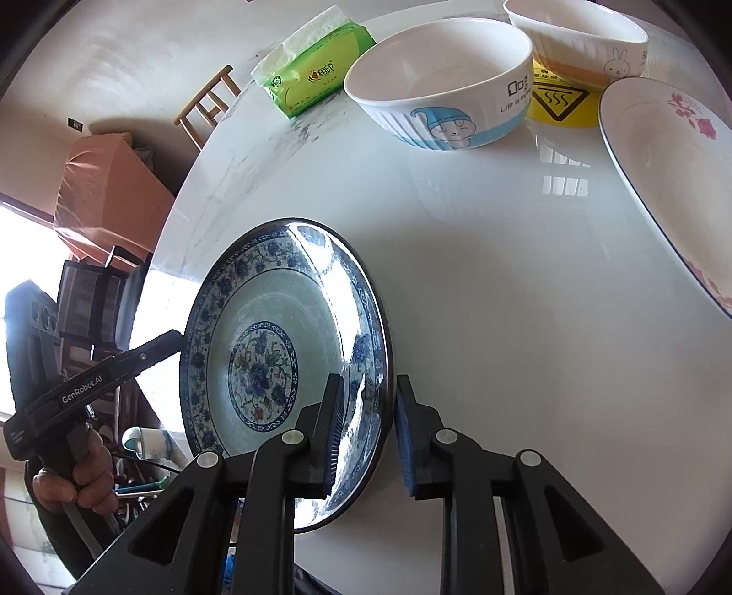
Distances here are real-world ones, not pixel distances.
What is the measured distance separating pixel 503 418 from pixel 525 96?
0.158 metres

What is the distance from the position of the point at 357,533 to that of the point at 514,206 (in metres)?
0.201

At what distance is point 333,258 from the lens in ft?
0.476

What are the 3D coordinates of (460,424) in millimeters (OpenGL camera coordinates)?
(44, -52, -117)

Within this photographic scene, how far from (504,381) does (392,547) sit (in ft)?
0.354

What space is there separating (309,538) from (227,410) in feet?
0.360

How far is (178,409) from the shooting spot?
0.808ft

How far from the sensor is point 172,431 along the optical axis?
0.815ft

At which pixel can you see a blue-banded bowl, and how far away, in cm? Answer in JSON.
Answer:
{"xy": [438, 77], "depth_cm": 14.5}

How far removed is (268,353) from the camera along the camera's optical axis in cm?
17.3

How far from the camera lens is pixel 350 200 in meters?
0.184

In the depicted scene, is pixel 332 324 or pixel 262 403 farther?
pixel 262 403

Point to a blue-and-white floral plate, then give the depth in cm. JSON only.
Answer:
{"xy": [270, 330], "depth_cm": 17.6}

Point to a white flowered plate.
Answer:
[676, 182]

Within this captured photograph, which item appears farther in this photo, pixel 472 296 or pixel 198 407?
pixel 198 407

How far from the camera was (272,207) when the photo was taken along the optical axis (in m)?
0.230

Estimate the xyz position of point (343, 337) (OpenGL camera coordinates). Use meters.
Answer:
(-0.011, -0.013, -0.140)

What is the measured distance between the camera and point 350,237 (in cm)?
17.5

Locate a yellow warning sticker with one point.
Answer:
(560,100)

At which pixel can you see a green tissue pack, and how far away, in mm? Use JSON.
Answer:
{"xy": [316, 77], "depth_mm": 213}

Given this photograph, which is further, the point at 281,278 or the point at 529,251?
the point at 281,278

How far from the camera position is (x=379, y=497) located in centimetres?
12.5
